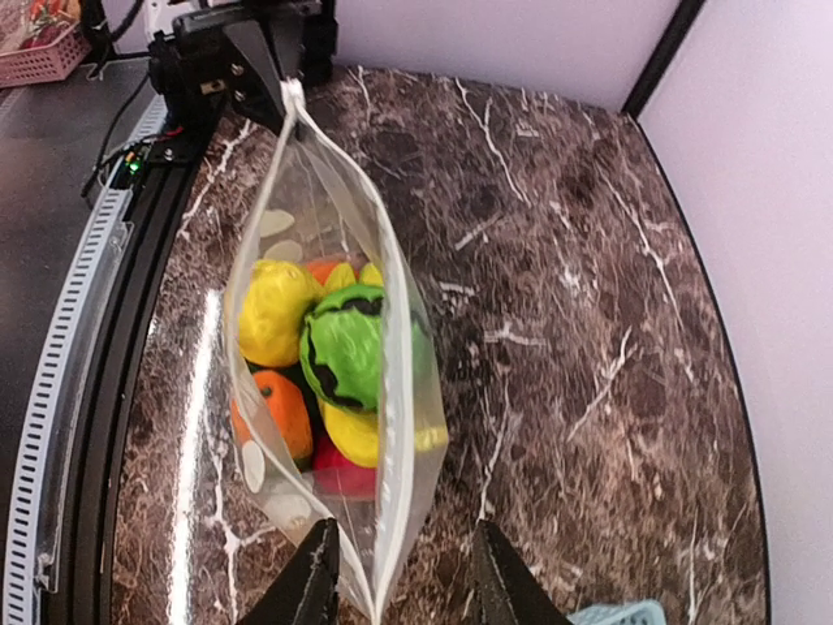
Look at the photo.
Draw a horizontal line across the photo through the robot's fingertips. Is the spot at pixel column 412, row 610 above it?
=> no
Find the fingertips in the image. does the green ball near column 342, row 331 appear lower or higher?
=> higher
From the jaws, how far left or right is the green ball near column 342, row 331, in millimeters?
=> left by 36 mm
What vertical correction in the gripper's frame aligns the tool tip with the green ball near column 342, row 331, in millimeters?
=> down by 29 mm
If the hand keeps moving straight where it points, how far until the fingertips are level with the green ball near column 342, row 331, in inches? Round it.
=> approximately 6 in
